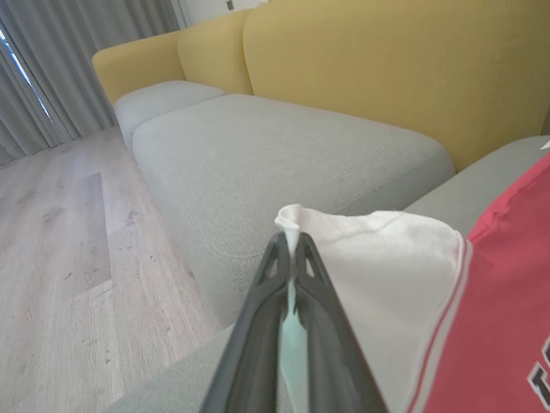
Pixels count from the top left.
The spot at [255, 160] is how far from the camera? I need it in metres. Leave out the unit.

0.602

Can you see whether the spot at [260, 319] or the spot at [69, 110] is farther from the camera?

spot at [69, 110]

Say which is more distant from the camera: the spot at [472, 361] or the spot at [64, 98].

spot at [64, 98]

